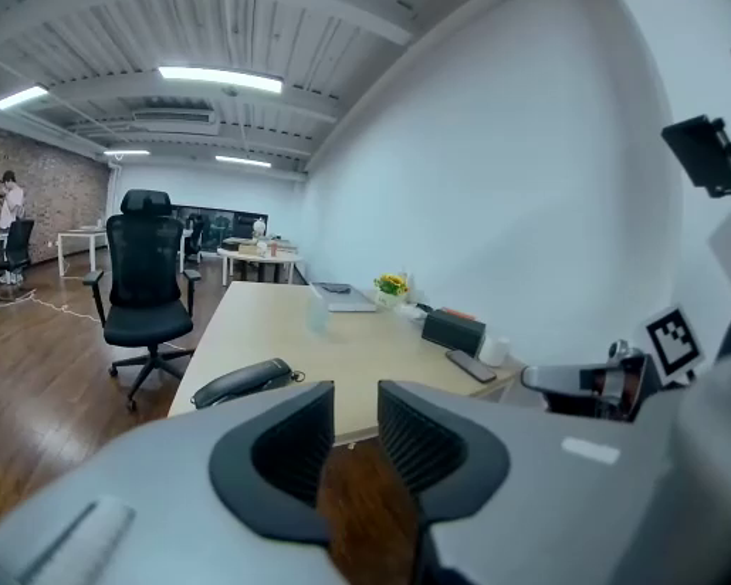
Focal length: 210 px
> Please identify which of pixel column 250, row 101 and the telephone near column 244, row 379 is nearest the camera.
The telephone near column 244, row 379.
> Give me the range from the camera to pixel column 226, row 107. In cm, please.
242.2 cm.
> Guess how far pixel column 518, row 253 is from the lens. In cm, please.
71.4 cm.
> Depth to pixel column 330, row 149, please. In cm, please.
305.9 cm.
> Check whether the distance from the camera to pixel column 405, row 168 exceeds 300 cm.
No.
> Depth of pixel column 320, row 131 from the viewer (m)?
3.428 m.
